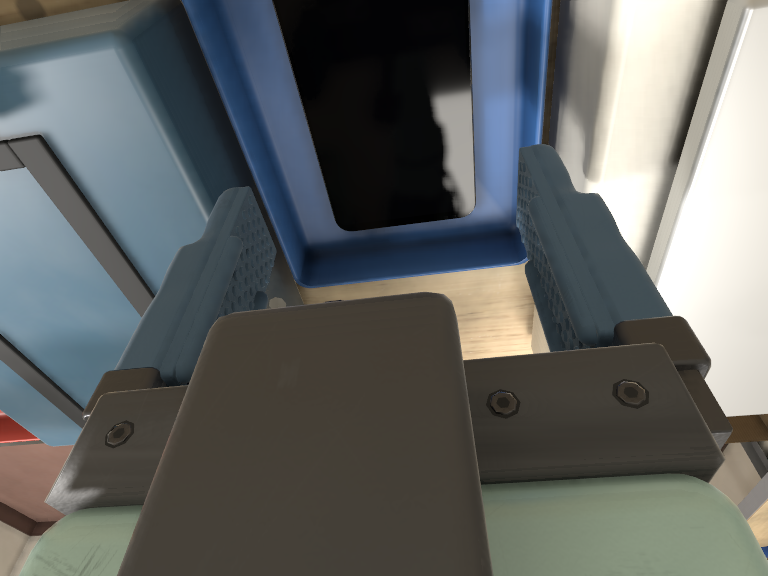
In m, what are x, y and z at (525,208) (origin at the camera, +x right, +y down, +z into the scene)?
(0.042, -0.024, 0.139)

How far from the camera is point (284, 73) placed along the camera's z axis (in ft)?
0.653

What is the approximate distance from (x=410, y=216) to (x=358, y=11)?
0.319 ft

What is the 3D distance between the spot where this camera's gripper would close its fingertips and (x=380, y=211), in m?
0.086

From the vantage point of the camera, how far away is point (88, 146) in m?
0.162

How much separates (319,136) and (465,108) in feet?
0.218

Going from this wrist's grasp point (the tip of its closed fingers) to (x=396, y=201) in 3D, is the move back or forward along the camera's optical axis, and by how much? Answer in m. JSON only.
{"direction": "forward", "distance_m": 0.081}

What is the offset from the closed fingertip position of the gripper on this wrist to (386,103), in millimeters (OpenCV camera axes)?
(0, -52, 46)

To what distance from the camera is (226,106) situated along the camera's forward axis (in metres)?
0.184

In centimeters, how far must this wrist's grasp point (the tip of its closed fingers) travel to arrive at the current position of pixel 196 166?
7.4

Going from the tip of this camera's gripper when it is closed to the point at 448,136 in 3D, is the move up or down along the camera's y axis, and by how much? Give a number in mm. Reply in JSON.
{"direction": "up", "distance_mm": 41}

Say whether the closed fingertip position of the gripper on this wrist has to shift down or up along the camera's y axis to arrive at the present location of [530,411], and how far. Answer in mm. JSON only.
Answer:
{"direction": "down", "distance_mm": 46}

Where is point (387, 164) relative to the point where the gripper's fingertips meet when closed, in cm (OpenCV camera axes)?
(0.1, -3.1, 6.6)

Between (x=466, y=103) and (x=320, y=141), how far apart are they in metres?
0.067

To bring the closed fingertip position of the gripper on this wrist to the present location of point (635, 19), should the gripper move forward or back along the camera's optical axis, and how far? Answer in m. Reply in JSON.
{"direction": "back", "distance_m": 0.027}

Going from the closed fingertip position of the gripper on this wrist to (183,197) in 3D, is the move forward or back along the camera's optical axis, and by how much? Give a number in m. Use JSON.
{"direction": "forward", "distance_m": 0.020}

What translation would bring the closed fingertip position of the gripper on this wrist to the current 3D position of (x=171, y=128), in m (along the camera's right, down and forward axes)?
(-0.074, -0.026, 0.004)

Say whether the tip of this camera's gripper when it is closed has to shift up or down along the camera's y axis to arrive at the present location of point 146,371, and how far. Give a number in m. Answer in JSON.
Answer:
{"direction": "down", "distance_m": 0.045}

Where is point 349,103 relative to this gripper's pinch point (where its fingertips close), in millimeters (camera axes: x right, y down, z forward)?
(-16, -52, 46)

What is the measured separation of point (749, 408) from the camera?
0.235 meters
